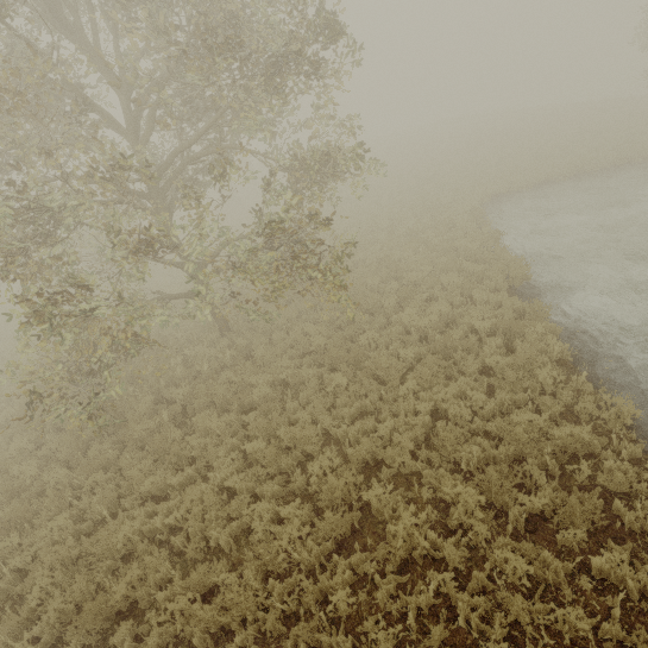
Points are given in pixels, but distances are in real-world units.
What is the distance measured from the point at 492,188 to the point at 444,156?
35.7 feet

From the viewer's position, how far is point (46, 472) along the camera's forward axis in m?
9.48

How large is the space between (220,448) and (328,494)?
2848 mm

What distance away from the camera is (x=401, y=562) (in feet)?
19.1

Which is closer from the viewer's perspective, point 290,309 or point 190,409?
point 190,409

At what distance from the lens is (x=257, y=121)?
8.41m

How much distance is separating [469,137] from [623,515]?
114 ft

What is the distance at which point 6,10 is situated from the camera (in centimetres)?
644

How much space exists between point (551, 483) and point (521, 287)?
681 centimetres

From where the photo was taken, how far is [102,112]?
9.25 meters

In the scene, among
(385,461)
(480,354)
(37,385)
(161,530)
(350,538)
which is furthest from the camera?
(37,385)

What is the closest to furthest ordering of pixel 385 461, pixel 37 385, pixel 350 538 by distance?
pixel 350 538
pixel 385 461
pixel 37 385

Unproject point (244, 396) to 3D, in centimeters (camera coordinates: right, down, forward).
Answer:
(-195, 178, 961)

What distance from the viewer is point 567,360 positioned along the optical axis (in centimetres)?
821

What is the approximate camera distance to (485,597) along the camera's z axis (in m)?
5.12

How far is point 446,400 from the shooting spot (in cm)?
793

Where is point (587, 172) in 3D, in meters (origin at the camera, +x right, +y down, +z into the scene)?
(13.22, -7.58, 18.13)

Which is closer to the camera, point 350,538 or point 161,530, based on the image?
point 350,538

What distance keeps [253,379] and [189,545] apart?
3.99m

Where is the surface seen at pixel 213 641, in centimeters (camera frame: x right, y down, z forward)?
(-157, 453, 571)
